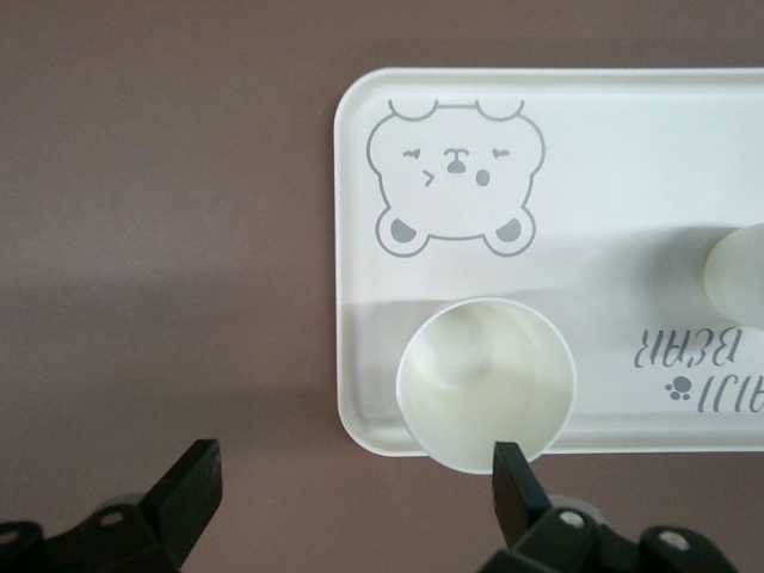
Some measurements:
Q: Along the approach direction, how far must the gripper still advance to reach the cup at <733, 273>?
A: 9.6 cm
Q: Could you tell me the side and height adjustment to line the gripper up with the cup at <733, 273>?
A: 20.3 cm right / 6.4 cm up
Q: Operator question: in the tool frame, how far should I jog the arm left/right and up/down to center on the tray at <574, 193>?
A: 12.2 cm right / 11.0 cm up
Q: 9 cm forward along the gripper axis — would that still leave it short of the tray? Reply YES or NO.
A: YES
